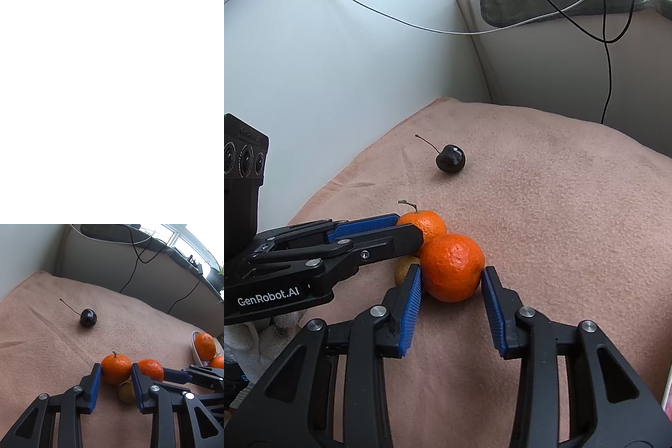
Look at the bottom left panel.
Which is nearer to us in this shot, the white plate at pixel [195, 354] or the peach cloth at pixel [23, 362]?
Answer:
The peach cloth.
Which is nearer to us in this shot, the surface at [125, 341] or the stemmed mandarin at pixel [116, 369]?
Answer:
The stemmed mandarin at pixel [116, 369].
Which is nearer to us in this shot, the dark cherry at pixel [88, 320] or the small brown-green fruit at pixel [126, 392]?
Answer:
The small brown-green fruit.
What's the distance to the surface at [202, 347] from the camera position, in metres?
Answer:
0.207 m.
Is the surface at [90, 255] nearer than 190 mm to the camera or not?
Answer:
No.
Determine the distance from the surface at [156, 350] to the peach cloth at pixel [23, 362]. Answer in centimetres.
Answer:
20.7 cm.
